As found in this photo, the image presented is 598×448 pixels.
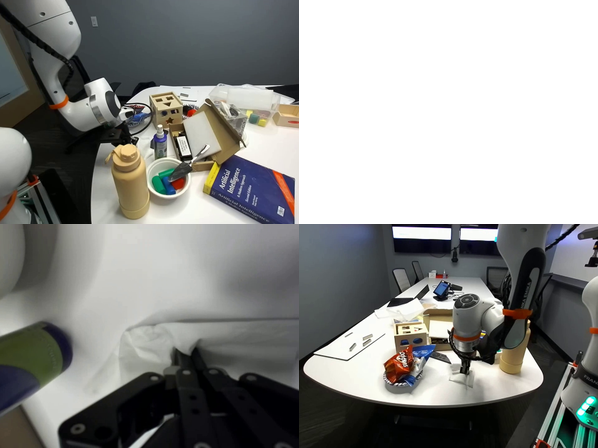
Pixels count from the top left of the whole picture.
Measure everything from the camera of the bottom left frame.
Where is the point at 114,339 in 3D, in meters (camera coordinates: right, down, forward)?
(-0.029, 0.003, 0.188)

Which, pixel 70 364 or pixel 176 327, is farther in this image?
pixel 70 364

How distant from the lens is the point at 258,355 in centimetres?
16.0

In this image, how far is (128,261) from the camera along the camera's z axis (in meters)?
0.16

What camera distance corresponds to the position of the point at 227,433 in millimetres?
86

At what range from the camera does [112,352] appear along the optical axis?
19.2 centimetres

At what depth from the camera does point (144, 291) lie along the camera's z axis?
0.550 feet

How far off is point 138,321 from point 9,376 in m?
0.10

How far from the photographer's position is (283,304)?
0.15 metres

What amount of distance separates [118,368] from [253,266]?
0.413ft

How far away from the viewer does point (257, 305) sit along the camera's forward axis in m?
0.15

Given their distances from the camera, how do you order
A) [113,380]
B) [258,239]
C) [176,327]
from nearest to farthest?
[258,239] < [176,327] < [113,380]

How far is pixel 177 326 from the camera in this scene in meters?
0.16

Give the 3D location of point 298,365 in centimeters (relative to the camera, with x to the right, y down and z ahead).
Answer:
(9.9, 2.0, 15.6)

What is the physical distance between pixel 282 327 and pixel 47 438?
25.4 cm

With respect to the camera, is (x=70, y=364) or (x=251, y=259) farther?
(x=70, y=364)
